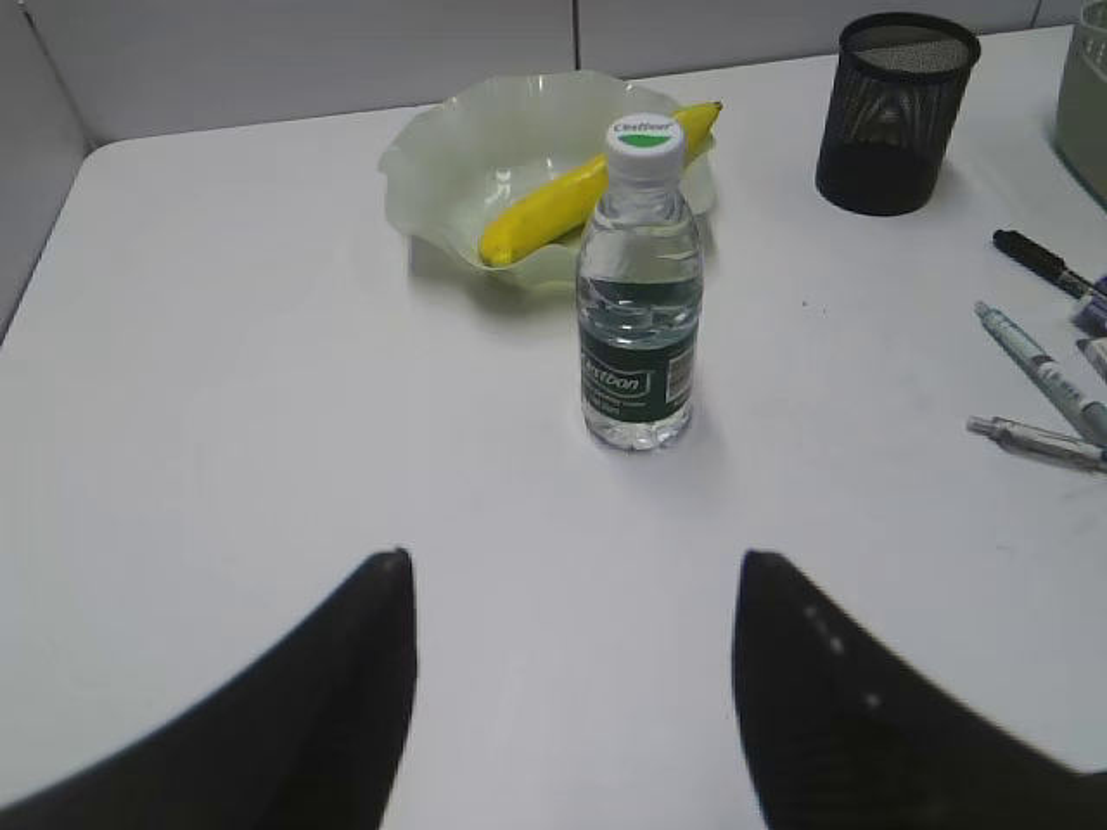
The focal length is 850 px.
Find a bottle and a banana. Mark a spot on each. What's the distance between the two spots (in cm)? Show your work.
Bottle: at (640, 267), depth ~ 35.6 cm
Banana: at (563, 203), depth ~ 53.9 cm
Gap across the image ~ 7.2 cm
Depth gap = 53.9 - 35.6 = 18.3 cm
Total distance = sqrt(gap across the image**2 + depth gap**2) = sqrt(7.2**2 + 18.3**2) = 19.7 cm
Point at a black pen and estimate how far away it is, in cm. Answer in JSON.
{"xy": [1012, 242], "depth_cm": 53.3}
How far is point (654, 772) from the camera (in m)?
0.33
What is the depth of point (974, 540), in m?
0.40
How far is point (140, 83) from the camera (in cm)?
66.2
